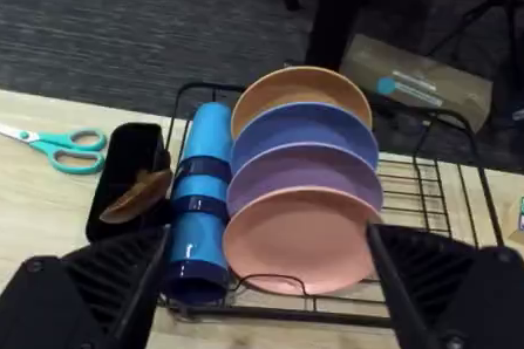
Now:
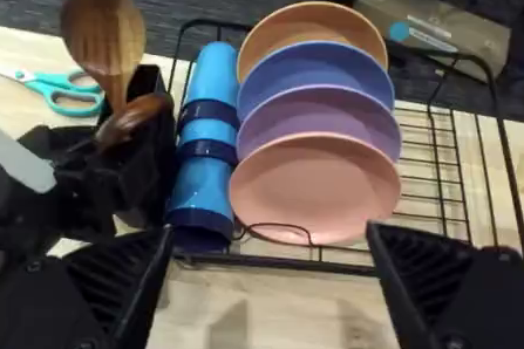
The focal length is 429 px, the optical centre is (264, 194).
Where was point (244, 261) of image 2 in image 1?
[240, 313]
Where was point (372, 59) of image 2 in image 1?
[356, 118]
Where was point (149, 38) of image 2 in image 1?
[148, 96]
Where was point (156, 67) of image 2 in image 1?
[156, 126]
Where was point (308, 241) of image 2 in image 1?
[303, 292]
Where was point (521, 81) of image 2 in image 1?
[505, 130]
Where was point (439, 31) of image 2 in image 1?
[423, 84]
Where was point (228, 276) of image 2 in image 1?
[224, 329]
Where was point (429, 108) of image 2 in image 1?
[415, 159]
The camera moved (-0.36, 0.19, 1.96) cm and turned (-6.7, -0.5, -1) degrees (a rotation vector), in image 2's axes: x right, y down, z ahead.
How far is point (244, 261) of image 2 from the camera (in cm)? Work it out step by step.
In image 1: (240, 313)
Lens distortion: small
Corrected for the turn = (240, 313) rotated by (6.7, 0.5, 1) degrees = (243, 260)
Shift in x = 243 − 244 = -1 px, too small to triangulate
Depth ≈ 50.8 cm
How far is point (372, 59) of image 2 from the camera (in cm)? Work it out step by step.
In image 1: (356, 118)
Lens distortion: small
Corrected for the turn = (356, 118) rotated by (6.7, 0.5, 1) degrees = (364, 66)
Shift in x = 364 − 372 = -8 px, too small to triangulate
Depth ≈ 43.1 cm
